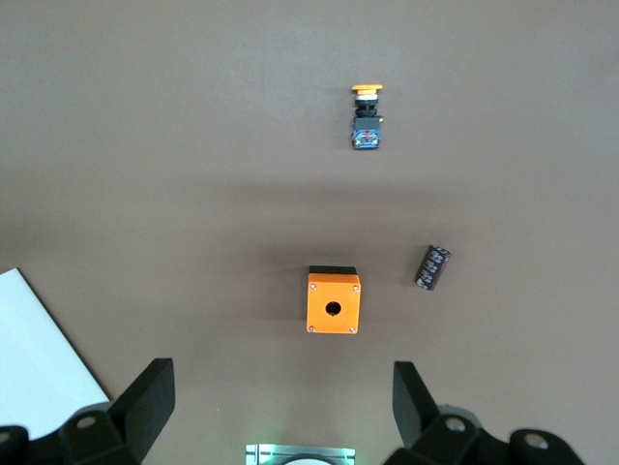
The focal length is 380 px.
Distance, please: fingertips to the orange box at 334,286. -> approximately 35.0 cm
